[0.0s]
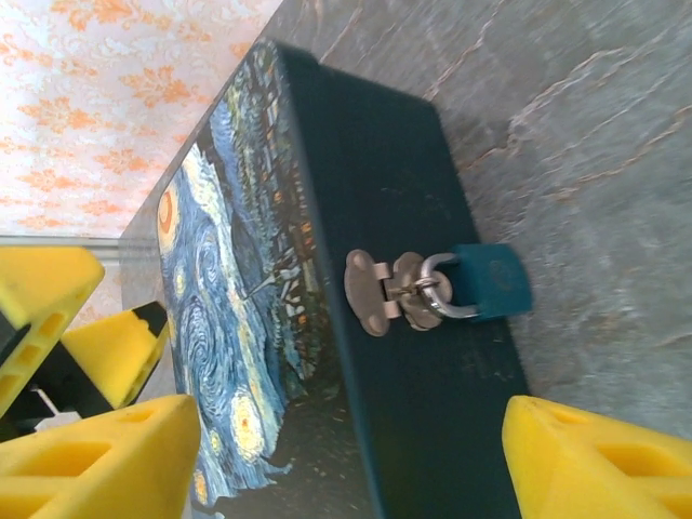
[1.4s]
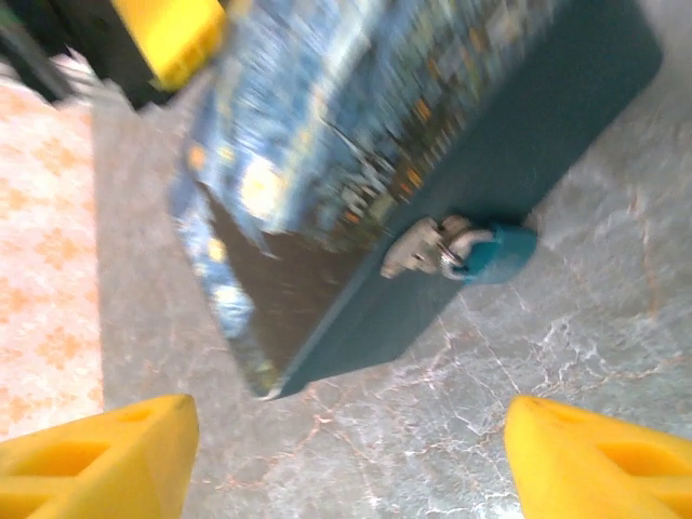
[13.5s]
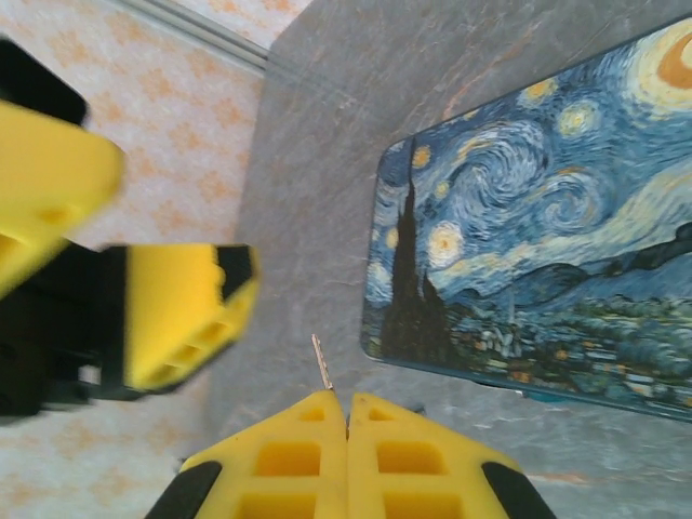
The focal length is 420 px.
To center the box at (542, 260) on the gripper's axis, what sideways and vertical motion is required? 2.9 in right, then 0.0 in up
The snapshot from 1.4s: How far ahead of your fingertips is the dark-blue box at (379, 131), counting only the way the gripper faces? 2.0 in
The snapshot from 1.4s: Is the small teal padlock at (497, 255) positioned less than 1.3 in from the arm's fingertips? no
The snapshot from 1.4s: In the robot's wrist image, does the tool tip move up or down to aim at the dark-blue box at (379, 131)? up
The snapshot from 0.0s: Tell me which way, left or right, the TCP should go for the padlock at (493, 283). right
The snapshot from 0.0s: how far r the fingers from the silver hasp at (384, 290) 1.4 in
